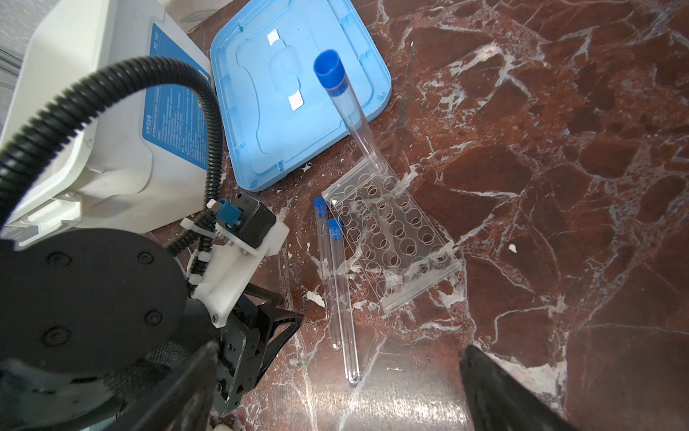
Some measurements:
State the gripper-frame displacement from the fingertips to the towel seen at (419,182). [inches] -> No towel visible.
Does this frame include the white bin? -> Yes.
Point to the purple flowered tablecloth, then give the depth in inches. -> No purple flowered tablecloth visible.
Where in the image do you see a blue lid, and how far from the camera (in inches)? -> (298,93), 13.9 inches
